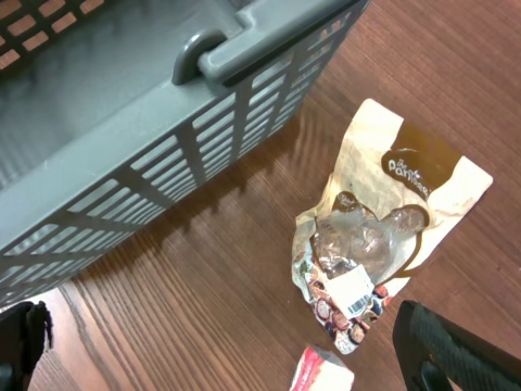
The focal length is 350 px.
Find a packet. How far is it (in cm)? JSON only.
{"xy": [405, 188], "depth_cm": 33.4}
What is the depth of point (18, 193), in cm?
10.7
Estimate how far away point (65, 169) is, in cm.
10.7
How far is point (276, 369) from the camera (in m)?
0.344
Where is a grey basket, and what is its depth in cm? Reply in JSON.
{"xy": [46, 140], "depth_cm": 37.6}
